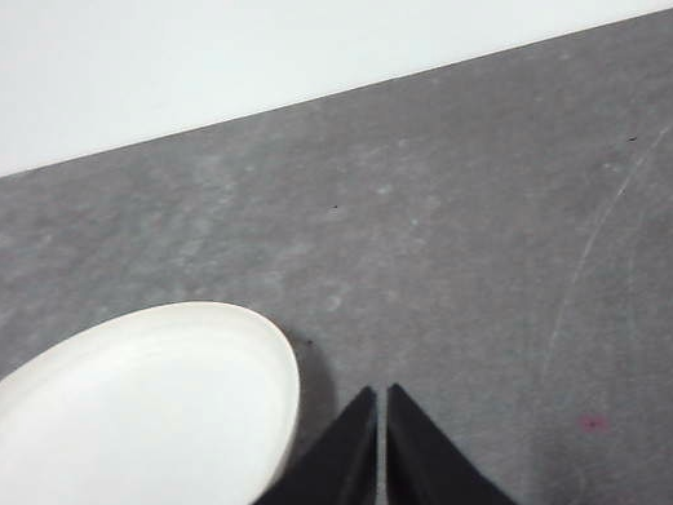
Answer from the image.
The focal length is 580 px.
**Question:** image from the wrist: is it up or down to get on the white plate seen at (124, 437)
Reply in plain English.
**Answer:** The answer is down.

**Question:** Going 8.7cm along the direction the fingers point: short of the white plate seen at (124, 437) still?
**Answer:** yes

**Question:** Is the white plate seen at (124, 437) right of the gripper or left of it? Reply in plain English.
**Answer:** My answer: left.

